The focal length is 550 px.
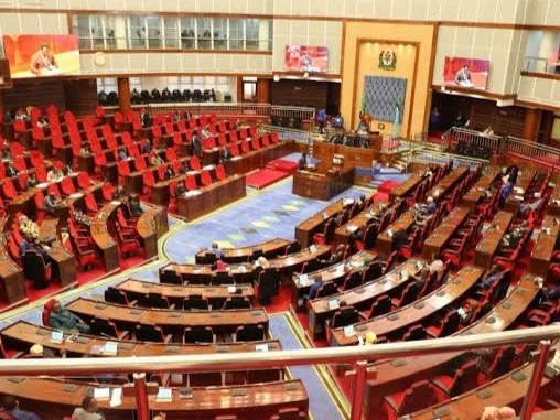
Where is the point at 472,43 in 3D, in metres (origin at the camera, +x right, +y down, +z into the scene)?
(7.20, -6.23, 20.38)

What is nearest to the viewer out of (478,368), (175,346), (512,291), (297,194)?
(478,368)

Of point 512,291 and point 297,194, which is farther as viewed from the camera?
point 297,194

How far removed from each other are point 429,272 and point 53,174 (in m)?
9.97

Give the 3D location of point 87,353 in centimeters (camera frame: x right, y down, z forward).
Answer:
(-247, 184, 713)

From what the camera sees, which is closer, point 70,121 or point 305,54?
point 70,121

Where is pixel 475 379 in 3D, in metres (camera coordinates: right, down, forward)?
(1.34, 1.17, 3.74)

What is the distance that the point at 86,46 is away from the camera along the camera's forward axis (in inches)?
877

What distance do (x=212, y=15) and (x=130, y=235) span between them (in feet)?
47.1

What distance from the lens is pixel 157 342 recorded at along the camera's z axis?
7826 millimetres

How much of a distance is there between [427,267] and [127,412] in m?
8.42

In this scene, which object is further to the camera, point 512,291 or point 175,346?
point 512,291

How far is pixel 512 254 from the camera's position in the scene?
11.6 m

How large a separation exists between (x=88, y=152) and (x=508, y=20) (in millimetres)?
15035

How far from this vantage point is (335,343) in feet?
25.8

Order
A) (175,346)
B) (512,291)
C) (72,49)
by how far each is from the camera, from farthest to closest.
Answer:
(72,49), (512,291), (175,346)

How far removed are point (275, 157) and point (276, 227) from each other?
6481 mm

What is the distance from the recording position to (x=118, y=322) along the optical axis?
8364 millimetres

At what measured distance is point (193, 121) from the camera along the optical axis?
21.8 meters

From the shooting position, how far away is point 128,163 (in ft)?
53.5

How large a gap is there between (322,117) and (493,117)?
277 inches

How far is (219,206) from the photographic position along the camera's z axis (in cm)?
1588

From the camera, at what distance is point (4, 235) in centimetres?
1158
